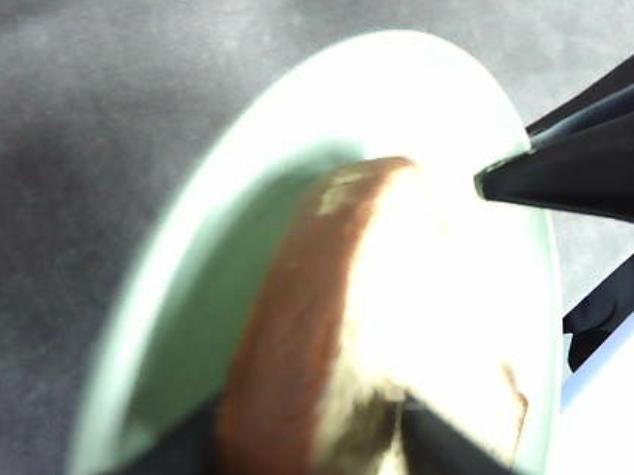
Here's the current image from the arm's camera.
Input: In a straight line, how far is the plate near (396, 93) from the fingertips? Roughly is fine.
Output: ~83 millimeters
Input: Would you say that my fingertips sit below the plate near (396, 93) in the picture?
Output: yes
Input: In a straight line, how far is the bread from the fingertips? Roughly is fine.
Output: ~32 millimeters
